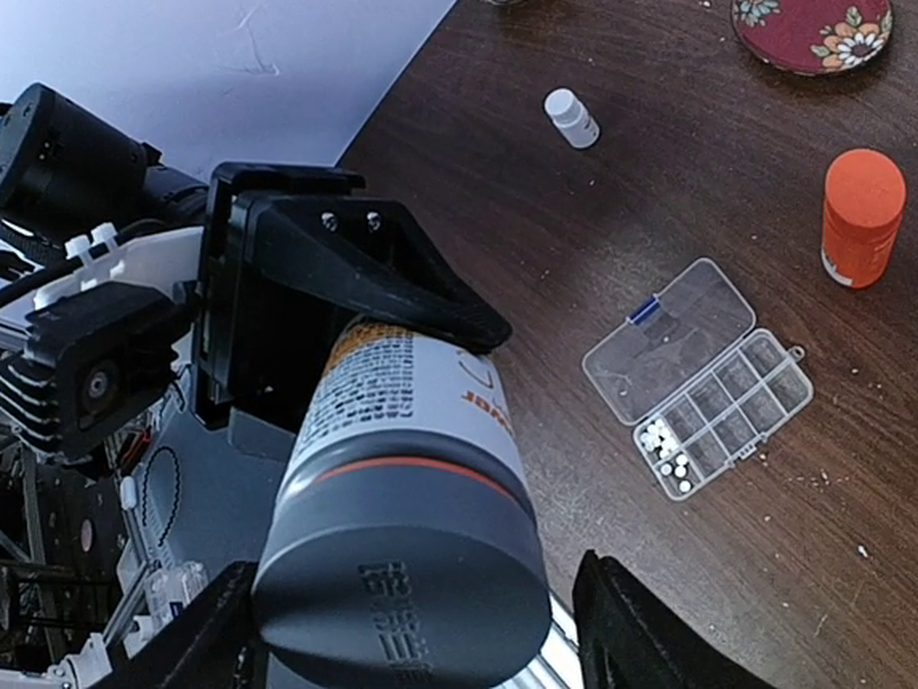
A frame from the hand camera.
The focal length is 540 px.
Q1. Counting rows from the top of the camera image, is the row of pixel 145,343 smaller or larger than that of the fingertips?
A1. The row number is smaller for pixel 145,343.

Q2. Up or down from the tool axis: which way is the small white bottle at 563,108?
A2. The gripper should go up.

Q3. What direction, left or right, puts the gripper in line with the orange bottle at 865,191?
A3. Right for the orange bottle at 865,191.

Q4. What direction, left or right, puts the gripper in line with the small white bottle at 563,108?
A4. Right for the small white bottle at 563,108.

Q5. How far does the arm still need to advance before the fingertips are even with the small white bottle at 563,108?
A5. About 41.6cm.

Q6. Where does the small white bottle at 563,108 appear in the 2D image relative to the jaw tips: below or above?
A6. In the 2D image, the small white bottle at 563,108 is above the jaw tips.

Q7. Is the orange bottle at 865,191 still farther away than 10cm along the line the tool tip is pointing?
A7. yep

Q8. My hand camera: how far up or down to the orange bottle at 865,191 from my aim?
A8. Moving 5.1cm up aligns it.

